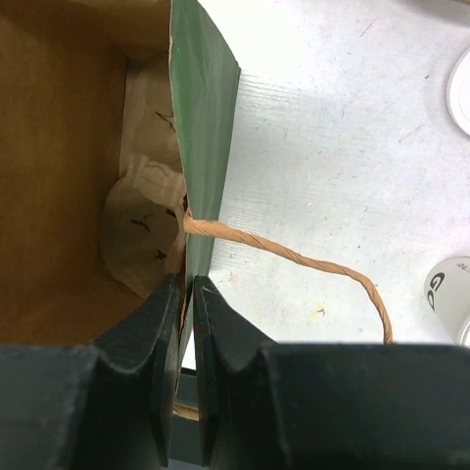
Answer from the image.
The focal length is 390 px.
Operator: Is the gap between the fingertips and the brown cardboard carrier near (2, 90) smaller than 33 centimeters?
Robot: yes
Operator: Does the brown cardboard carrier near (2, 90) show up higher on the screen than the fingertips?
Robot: yes
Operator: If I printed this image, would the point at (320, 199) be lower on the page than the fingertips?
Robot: no
